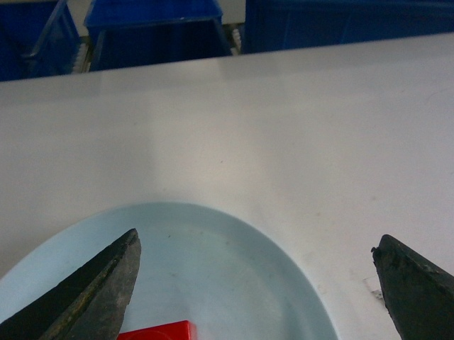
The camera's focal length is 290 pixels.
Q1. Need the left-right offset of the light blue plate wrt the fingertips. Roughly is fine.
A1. left 2 cm

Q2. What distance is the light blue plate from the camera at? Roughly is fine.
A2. ~16 cm

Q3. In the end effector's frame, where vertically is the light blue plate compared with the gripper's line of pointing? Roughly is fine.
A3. down 6 cm

